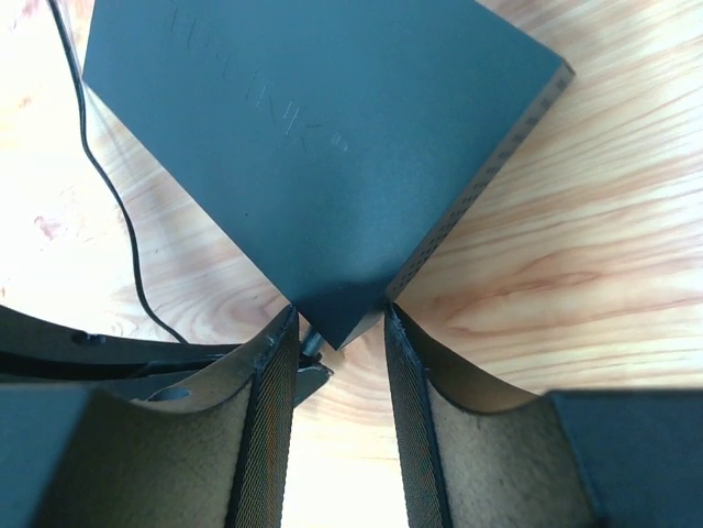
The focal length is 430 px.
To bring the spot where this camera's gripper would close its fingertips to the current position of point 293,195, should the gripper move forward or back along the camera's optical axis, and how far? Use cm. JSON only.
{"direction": "back", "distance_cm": 2.0}

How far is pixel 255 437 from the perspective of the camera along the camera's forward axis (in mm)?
78

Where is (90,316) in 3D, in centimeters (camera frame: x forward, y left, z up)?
(27.7, 16.8, -3.6)

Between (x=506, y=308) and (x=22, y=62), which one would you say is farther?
(x=22, y=62)

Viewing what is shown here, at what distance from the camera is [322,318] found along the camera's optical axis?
0.134 m

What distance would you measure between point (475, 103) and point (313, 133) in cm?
4.6

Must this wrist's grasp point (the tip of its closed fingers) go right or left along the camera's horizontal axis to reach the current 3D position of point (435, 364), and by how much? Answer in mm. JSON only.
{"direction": "right", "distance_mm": 21}

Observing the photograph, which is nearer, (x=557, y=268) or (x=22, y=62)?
(x=557, y=268)

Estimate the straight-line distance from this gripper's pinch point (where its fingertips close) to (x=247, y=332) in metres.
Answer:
0.065

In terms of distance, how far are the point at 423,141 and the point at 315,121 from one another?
33mm

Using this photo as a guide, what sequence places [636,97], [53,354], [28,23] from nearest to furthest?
[636,97] < [53,354] < [28,23]

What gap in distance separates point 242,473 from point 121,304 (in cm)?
21.8

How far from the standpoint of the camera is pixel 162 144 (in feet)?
0.521

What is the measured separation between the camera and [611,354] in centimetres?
11.6

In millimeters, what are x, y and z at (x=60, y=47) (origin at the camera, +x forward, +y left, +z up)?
(228, 155, 116)

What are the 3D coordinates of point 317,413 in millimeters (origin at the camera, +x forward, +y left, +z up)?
(182, 12, -65)

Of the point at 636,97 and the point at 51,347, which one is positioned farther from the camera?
the point at 51,347

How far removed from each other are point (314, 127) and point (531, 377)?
0.324 ft

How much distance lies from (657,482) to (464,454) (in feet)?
0.091

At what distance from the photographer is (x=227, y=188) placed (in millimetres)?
145

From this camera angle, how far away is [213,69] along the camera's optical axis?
0.136m

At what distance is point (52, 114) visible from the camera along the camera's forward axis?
248 mm

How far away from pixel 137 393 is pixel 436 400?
9.4 centimetres

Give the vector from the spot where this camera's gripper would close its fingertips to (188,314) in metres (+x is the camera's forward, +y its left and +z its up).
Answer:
(0.069, 0.080, -0.006)

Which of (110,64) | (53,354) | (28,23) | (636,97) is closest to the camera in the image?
(636,97)

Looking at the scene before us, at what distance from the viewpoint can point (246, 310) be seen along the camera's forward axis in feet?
0.632

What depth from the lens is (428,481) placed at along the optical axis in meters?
0.078
